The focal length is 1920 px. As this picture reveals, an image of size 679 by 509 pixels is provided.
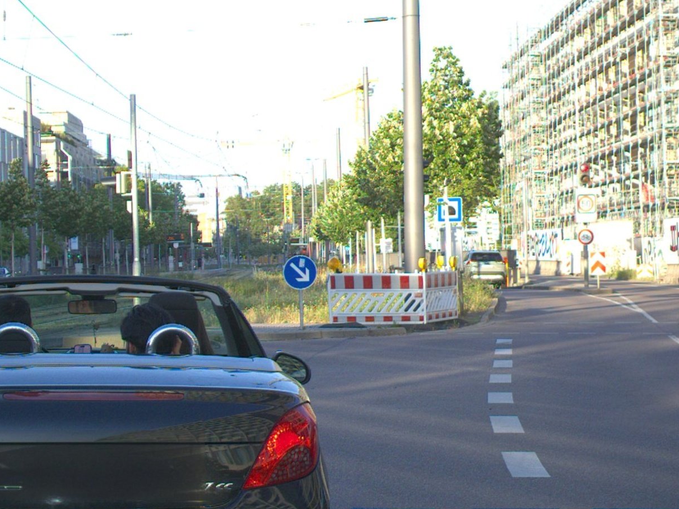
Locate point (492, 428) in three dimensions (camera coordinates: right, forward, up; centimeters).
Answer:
(133, 1671, -150)

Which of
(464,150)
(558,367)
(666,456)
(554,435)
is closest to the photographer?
(666,456)

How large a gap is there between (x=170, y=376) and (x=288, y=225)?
1059 inches

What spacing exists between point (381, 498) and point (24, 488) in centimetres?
592

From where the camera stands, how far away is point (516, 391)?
68.9 feet

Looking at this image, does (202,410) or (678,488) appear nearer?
(202,410)

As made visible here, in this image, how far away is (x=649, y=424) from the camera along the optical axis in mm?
17009

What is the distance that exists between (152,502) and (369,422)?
11.1 m

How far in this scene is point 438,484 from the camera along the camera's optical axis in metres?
12.7

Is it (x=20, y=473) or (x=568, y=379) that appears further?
(x=568, y=379)

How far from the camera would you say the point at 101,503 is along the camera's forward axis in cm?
614

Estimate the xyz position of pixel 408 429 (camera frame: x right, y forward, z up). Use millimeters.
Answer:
(595, 16600, -1501)

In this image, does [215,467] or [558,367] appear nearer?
[215,467]

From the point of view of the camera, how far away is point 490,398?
1994cm

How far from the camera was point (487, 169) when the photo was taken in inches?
1608

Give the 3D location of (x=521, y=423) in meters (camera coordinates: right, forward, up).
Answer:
(1.62, 17.08, -1.49)

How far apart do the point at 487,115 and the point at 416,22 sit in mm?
4824

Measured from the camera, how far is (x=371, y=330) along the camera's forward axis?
34.4 m

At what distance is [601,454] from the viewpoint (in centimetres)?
1446

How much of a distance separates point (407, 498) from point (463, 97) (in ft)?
97.3

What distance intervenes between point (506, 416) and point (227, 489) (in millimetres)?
11627

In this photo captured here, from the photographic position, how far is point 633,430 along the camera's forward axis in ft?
54.0

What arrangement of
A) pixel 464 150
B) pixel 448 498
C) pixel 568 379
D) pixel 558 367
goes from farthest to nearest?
1. pixel 464 150
2. pixel 558 367
3. pixel 568 379
4. pixel 448 498
